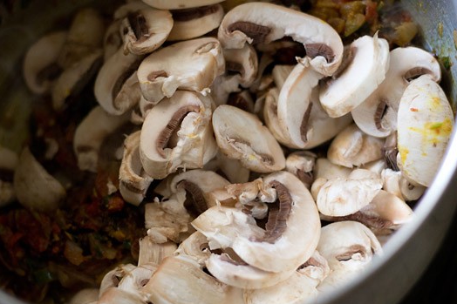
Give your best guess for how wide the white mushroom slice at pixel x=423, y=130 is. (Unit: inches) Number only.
0.8
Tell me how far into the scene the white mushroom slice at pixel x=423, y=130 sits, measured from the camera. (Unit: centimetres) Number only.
36.3
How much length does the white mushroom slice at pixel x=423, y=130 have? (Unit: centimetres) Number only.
4.0
